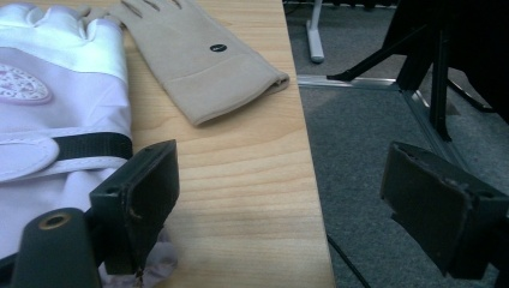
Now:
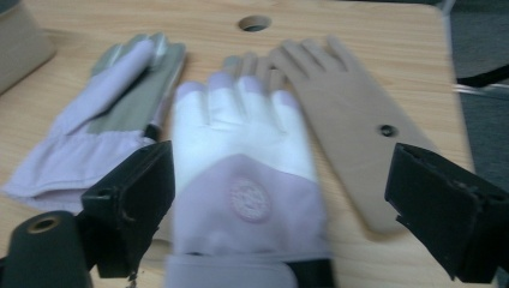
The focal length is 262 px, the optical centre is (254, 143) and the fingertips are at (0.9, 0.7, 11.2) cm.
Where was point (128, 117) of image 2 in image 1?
out of view
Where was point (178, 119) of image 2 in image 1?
out of view
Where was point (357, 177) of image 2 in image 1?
[182, 85]
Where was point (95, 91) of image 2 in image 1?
out of view
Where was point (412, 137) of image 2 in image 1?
[239, 50]
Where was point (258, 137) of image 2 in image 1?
[48, 40]
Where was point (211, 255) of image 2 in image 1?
out of view
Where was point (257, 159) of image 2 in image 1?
[40, 56]
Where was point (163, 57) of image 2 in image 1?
out of view
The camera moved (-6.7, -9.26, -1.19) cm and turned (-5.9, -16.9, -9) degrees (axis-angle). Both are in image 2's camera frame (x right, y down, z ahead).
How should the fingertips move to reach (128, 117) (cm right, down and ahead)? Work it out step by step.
Same point in image 1: out of view, so can't triangulate
Depth by eye ~ 24.7 cm
Right of the camera = (x - centre x) * depth / focal length = (128 - 254) * 24.7 / 262 = -11.9 cm
Down from the camera = (y - centre y) * depth / focal length = (117 - 143) * 24.7 / 262 = -2.5 cm
From the fingertips = (right, down, depth) - fingertips = (-11.9, -2.5, 24.7) - (0.9, 0.7, 11.2) = (-12.8, -3.2, 13.5) cm
Between the fingers? no
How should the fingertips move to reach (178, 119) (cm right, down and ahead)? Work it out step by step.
Same point in image 1: out of view, so can't triangulate
Depth by eye ~ 21.1 cm
Right of the camera = (x - centre x) * depth / focal length = (178 - 254) * 21.1 / 262 = -6.1 cm
Down from the camera = (y - centre y) * depth / focal length = (119 - 143) * 21.1 / 262 = -1.9 cm
From the fingertips = (right, down, depth) - fingertips = (-6.1, -1.9, 21.1) - (0.9, 0.7, 11.2) = (-7.0, -2.6, 9.9) cm
Between the fingers? no
